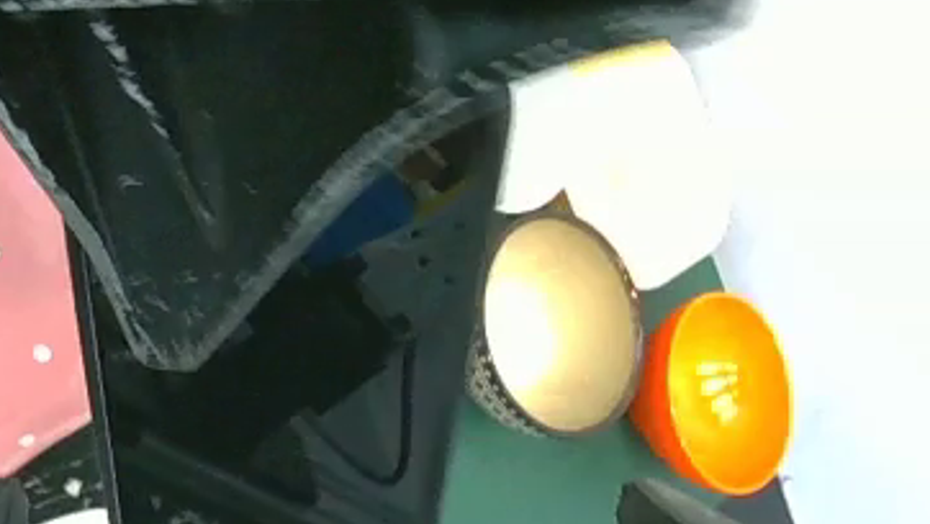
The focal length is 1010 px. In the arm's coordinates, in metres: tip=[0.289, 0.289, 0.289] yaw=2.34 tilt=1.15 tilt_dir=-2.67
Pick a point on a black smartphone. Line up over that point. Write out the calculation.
Black smartphone: pixel (273, 471)
Going straight down, the gripper lands at: (115, 518)
Error right in the image ≈ 0.022 m
Error up in the image ≈ 0.009 m
Image right, in the arm's axes = (cos(yaw), sin(yaw)) = (cos(2.34), sin(2.34)) = (-0.696, 0.718)
Image up, in the arm's axes = (-sin(yaw), cos(yaw)) = (-0.718, -0.696)
Move = error right × image right + error up × image up = 0.022 × (-0.696, 0.718) + 0.009 × (-0.718, -0.696) = (-0.022, 0.010) m
Goal = tip + move = (0.289, 0.289) + (-0.022, 0.010) = (0.267, 0.299) m
Distance to move = √((-0.022)² + 0.010²) = 0.024 m
Lined up already (within 0.02 m)? 0.024 ≥ 0.02, so no
